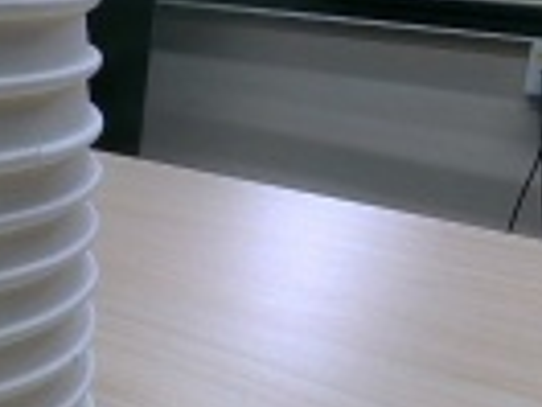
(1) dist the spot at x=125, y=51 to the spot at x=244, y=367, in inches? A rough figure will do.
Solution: 50
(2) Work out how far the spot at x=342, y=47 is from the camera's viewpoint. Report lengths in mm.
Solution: 1664
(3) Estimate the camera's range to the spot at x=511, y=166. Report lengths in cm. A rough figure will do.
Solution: 158
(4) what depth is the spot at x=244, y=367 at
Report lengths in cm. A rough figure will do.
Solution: 30
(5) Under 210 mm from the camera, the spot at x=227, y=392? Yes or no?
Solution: No
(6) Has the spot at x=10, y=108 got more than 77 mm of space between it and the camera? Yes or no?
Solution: Yes
